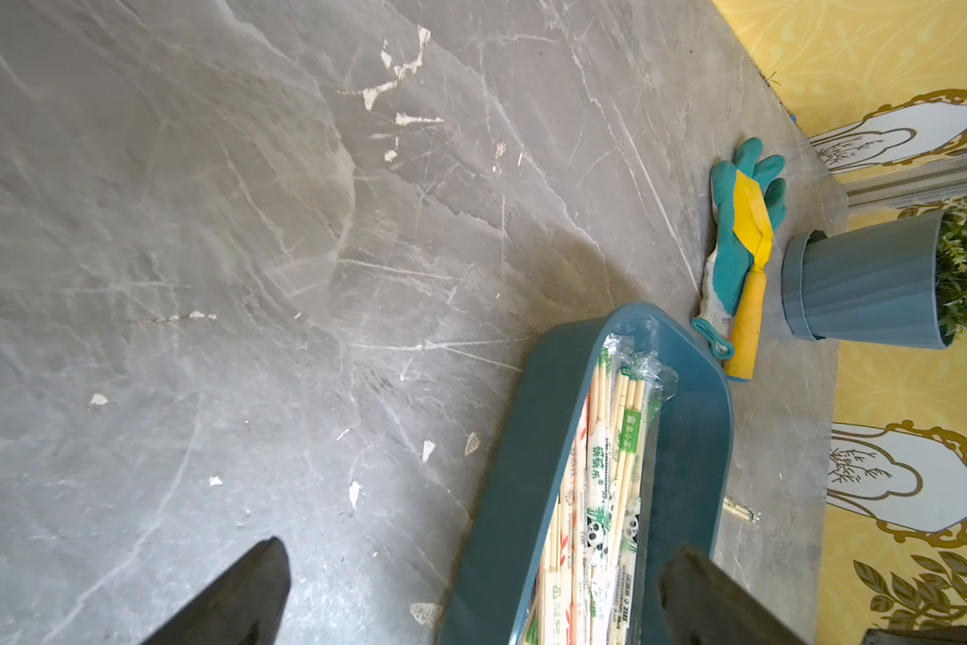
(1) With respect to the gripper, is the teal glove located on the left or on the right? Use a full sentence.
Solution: For alignment with the teal glove, the direction of travel is right.
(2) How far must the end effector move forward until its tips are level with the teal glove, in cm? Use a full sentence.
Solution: Along the gripper's pointing direction, the teal glove lies ahead of the fingertips by 31 centimetres.
